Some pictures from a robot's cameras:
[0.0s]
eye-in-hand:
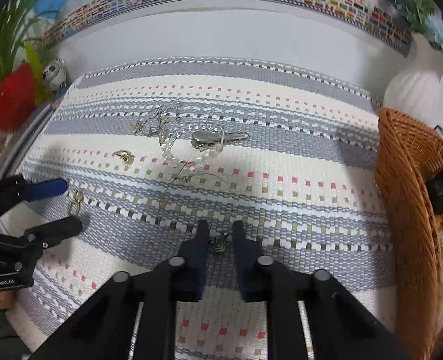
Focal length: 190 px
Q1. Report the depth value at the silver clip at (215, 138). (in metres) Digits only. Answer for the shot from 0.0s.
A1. 0.179

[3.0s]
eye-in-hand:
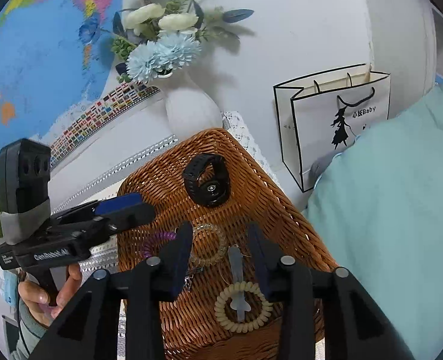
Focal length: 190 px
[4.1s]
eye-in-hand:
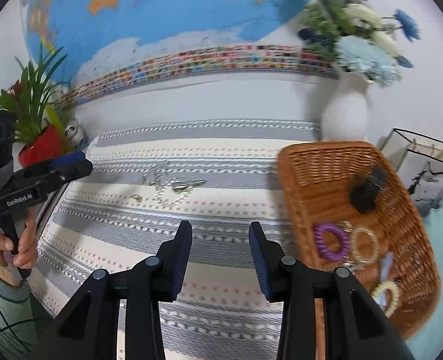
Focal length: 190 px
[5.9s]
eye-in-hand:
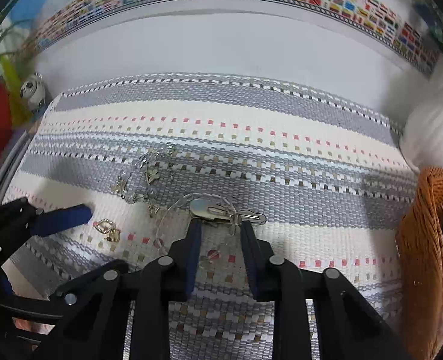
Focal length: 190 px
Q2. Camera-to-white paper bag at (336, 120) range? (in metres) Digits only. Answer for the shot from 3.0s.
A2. 0.350

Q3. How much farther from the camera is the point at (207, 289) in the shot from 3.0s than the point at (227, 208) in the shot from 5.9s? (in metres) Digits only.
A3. 0.035

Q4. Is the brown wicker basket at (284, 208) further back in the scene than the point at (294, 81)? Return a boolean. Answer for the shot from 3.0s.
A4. false

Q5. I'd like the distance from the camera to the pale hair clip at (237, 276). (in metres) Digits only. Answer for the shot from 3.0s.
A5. 0.165

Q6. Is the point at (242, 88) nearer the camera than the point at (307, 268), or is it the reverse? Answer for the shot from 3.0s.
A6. point at (307, 268)

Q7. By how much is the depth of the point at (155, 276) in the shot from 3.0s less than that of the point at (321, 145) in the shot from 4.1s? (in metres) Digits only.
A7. 0.170

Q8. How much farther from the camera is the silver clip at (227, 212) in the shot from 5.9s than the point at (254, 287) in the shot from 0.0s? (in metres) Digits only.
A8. 0.067

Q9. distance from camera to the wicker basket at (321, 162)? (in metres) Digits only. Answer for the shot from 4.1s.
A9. 0.249

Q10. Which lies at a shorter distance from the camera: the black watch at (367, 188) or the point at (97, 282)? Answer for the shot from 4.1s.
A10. point at (97, 282)

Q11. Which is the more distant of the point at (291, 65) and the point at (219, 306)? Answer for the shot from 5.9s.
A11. point at (291, 65)

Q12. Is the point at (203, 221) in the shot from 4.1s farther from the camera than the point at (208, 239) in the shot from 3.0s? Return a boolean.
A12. true

